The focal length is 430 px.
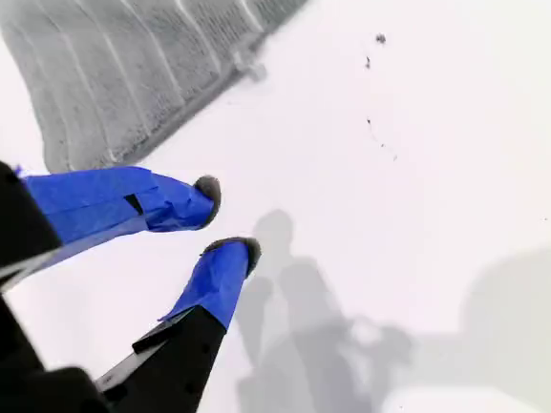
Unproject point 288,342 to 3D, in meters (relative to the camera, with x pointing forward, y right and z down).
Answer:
(0.177, 0.005, 0.056)

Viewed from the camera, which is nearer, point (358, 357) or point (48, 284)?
point (358, 357)

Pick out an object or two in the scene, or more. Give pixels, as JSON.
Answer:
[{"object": "towel", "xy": [137, 57]}]

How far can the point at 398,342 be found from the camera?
0.15 meters

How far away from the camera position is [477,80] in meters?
0.14

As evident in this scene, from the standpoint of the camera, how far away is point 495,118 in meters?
0.14

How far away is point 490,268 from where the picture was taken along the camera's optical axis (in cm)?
13.7

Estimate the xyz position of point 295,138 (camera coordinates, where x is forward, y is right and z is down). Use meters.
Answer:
(0.173, 0.008, -0.027)

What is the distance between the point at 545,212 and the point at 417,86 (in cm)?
5.6

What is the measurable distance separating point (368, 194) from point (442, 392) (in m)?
0.07

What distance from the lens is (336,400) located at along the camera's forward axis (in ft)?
0.55

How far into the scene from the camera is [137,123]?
212 mm

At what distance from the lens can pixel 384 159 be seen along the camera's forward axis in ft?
0.51

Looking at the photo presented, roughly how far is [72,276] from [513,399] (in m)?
0.22

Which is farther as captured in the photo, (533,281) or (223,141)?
(223,141)

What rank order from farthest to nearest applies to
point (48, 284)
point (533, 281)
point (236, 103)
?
point (48, 284), point (236, 103), point (533, 281)

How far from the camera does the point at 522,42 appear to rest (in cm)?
13.1

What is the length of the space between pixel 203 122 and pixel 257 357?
105 millimetres
